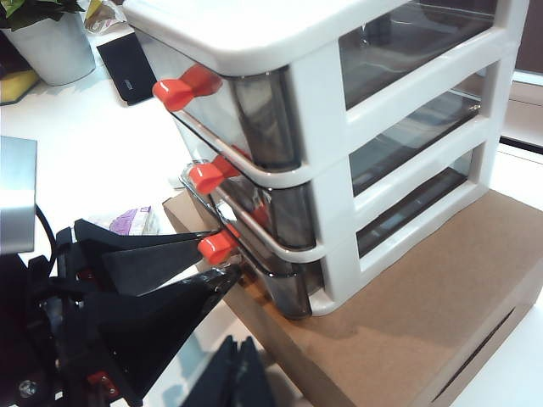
From the lens, pixel column 397, row 339 is about 0.200 m away.
The estimated depth of pixel column 433, row 288 from the camera is 0.216 m.
The distance from the camera to pixel column 111, row 77 exceeds that to pixel column 301, row 340 by 0.563 m.
The distance between the lens and pixel column 483, row 348 is 0.234 m.
Pixel column 71, row 66 has a depth from the camera of 0.829 m.
Relative to the camera, pixel column 61, row 302 sits at a depth of 0.181 m.
A straight line from pixel column 301, row 340 to pixel column 397, row 339 would be 0.050 m long.
The 3D distance between pixel column 71, row 66 and pixel column 483, row 348 comes to 0.902 m.
